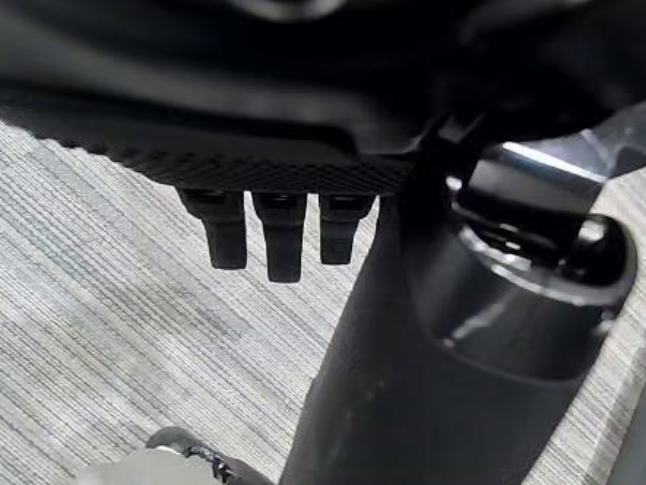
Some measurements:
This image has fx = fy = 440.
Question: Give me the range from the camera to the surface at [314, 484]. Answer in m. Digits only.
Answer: 0.085

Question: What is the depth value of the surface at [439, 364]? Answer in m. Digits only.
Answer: 0.065

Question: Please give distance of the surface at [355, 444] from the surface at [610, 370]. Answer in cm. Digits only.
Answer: 84.3

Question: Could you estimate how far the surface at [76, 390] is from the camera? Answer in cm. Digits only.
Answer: 53.0

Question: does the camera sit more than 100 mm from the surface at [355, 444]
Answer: nope

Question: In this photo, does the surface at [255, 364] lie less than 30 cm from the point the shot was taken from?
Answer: nope

